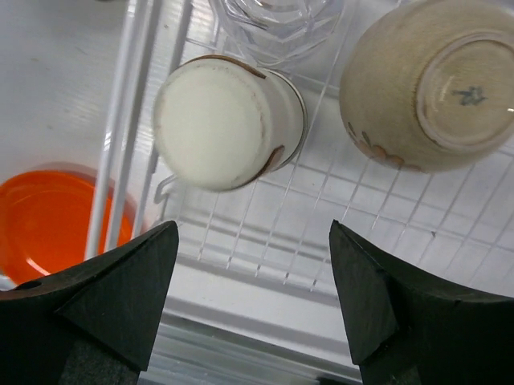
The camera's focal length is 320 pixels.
<question>Starting at the gripper's fingertips, how far do you go along each camera axis (x right, y up, z backward) to get to the cup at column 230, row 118? Answer in meters as x, y, z.</question>
<answer>[-0.010, 0.054, -0.003]</answer>
